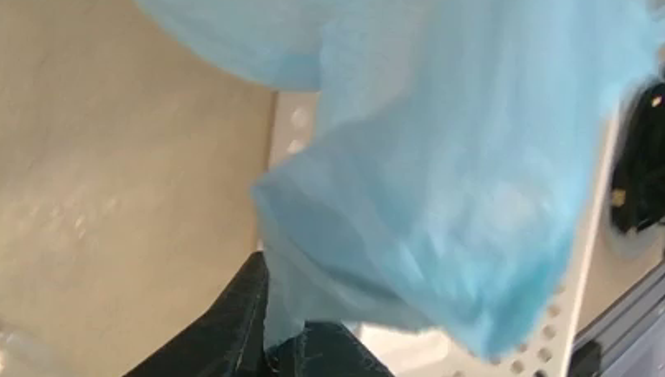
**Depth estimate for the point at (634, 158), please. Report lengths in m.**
0.636 m.

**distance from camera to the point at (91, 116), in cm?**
27.4 cm.

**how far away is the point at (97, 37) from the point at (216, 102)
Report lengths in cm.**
6.4 cm.

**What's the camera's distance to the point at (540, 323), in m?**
0.460 m.

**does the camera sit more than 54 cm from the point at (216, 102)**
No.

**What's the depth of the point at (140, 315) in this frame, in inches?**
12.3 in.

